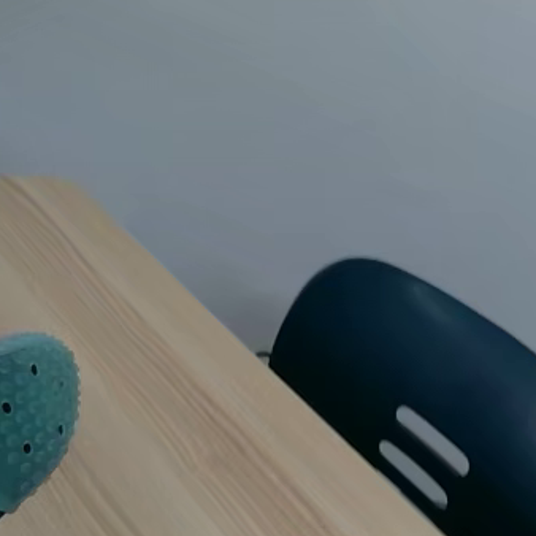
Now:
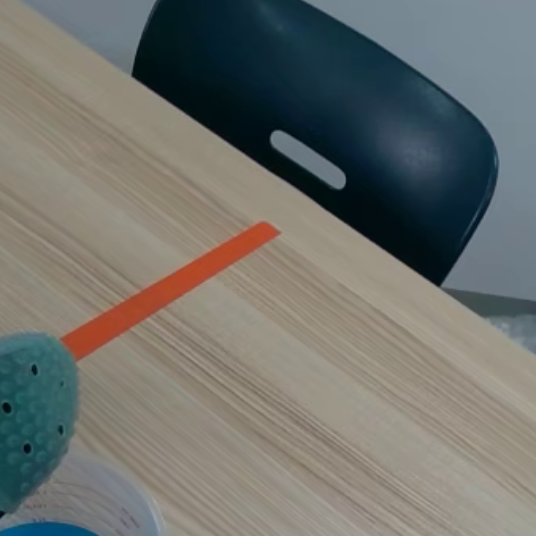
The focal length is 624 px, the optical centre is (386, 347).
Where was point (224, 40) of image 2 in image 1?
[361, 322]
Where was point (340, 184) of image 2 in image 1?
[463, 470]
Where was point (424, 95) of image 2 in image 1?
out of view
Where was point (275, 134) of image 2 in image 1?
[401, 409]
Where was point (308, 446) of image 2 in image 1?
out of view
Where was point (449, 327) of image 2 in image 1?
out of view
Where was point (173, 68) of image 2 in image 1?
[312, 343]
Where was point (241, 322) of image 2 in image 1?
out of view
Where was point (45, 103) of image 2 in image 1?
[177, 399]
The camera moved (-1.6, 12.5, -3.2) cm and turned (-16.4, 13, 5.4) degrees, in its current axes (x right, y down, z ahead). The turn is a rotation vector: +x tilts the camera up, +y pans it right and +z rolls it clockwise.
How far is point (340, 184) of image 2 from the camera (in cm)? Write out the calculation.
In image 1: (463, 470)
Lens distortion: small
With the camera's turn undone = (463, 470) rotated by (16.4, -13, -5.4) degrees = (323, 288)
Shift in y = 288 - 184 = 104 px
Pixels from centre = 288 - 347 = -59 px
Depth = (focal length * move down - pixels from centre * move ahead) / shift = (624 * 12.5 - (-59) * (-3.2)) / 104 = (7800 - 188.8) / 104 = 7611.2 / 104 = 73.2 cm
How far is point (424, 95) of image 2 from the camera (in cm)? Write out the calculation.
In image 1: out of view, so can't triangulate
Depth by eye ~ 65.5 cm
